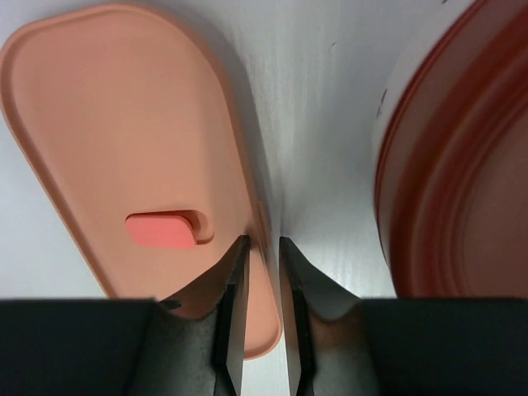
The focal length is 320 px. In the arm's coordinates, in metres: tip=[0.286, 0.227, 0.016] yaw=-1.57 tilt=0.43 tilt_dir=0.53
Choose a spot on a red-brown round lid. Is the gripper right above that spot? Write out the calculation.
Red-brown round lid: pixel (451, 175)
Going straight down, the gripper lands at: (264, 242)
Gap right in the picture ≈ 0.052 m
Gap up in the picture ≈ 0.064 m
Picture right, in the arm's axes = (cos(yaw), sin(yaw)) = (cos(-1.57), sin(-1.57)) = (0.001, -1.000)
Picture up, in the arm's axes = (-sin(yaw), cos(yaw)) = (1.000, 0.001)
Move = gap right · picture right + gap up · picture up = 0.052 · (0.001, -1.000) + 0.064 · (1.000, 0.001) = (0.064, -0.052) m
Target = tip + move = (0.286, 0.227) + (0.064, -0.052) = (0.350, 0.175) m
Distance to move = √(0.064² + (-0.052)²) = 0.082 m
Lined up (within 0.02 m)? 0.082 ≥ 0.02, so no
